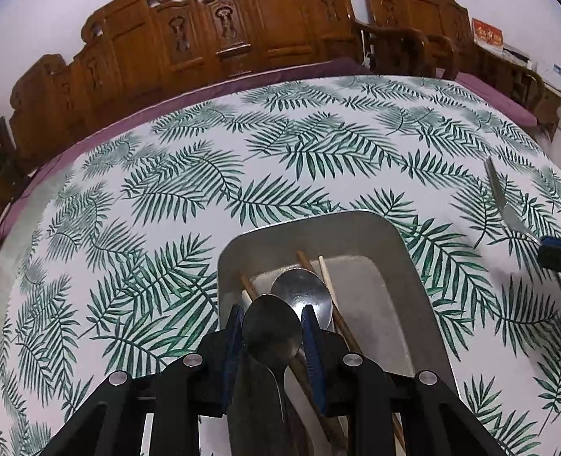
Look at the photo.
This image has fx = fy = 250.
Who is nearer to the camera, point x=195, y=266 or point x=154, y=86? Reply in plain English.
Between point x=195, y=266 and point x=154, y=86, the lens is nearest to point x=195, y=266.
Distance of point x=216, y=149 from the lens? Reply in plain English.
In this image, the depth of point x=216, y=149 is roughly 35.6 cm.
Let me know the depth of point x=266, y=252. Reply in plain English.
The z-distance from the camera to point x=266, y=252 is 18.6 cm.
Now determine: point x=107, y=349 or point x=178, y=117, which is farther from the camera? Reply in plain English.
Between point x=107, y=349 and point x=178, y=117, the more distant from the lens is point x=178, y=117.
